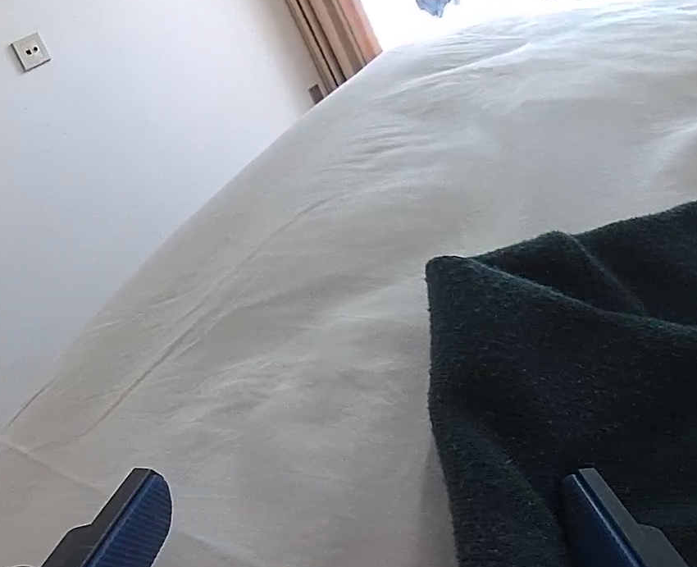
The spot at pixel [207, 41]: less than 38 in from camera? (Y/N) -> N
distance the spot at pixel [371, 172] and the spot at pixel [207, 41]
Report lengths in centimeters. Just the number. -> 149
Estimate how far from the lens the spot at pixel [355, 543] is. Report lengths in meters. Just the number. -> 0.14
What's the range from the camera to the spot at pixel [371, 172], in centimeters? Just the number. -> 40
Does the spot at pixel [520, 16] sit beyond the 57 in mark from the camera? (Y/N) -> N
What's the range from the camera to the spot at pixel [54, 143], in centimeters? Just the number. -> 104
